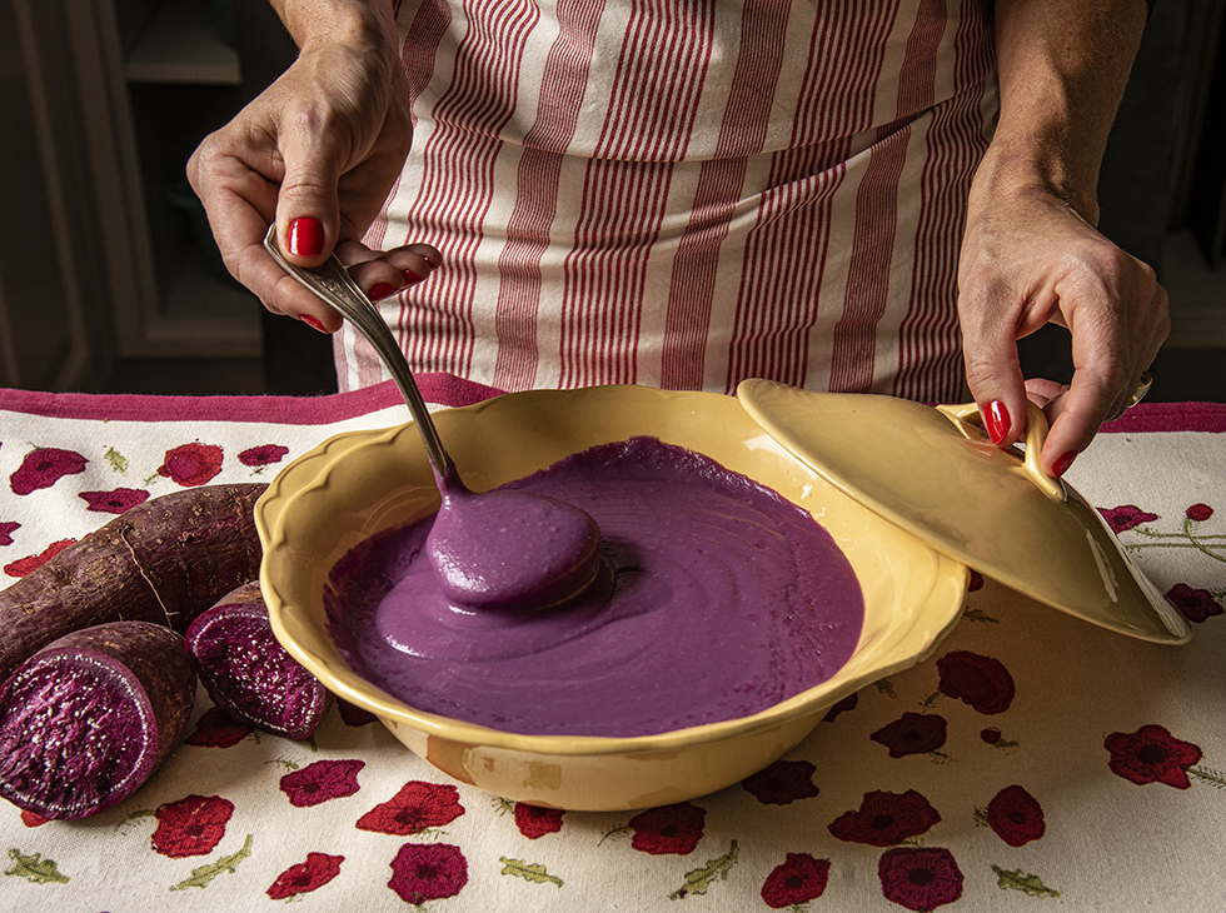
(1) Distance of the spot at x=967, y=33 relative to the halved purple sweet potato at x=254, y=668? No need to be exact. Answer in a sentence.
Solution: The distance is about 521 mm.
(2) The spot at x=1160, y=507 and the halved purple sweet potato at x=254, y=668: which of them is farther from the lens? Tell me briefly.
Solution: Looks like the spot at x=1160, y=507.
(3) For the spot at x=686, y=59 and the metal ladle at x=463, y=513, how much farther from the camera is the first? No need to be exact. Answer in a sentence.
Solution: The spot at x=686, y=59 sits 168 mm further back.
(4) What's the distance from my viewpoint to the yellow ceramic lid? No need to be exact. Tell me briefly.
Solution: 700 mm.
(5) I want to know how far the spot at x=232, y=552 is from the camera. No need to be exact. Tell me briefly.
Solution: 803 mm.
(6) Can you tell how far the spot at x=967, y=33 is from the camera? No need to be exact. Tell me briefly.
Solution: Estimated at 960 mm.
